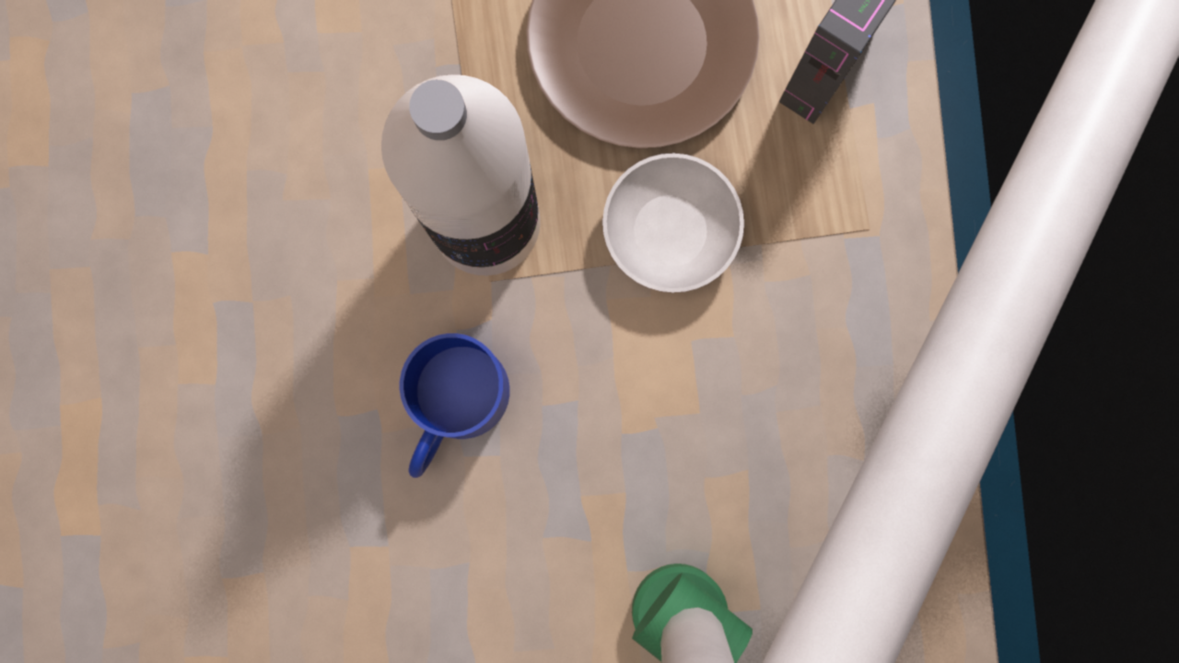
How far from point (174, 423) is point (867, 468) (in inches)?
25.76

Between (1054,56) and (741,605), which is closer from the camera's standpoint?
(741,605)

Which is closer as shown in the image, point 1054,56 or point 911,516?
point 911,516

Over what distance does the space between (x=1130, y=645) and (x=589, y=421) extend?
756 mm

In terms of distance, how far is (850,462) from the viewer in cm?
93.9

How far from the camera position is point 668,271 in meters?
0.95

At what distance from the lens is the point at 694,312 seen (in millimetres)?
952

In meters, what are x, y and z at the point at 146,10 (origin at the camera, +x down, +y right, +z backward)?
(-0.264, -0.365, -0.980)

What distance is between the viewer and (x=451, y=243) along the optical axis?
2.704ft

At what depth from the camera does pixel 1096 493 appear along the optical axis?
137.5cm

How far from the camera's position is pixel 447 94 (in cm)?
65.0

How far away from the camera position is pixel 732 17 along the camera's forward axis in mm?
963

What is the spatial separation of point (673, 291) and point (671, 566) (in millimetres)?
210

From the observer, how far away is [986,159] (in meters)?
1.67

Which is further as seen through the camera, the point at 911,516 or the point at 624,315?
the point at 624,315

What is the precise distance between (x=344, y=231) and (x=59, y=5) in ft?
1.00

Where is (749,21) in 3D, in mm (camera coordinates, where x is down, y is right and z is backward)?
(-249, 128, -956)

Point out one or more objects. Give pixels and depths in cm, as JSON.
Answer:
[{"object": "bowl", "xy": [673, 222], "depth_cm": 95.4}, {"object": "bottle", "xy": [464, 171], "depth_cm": 69.3}]
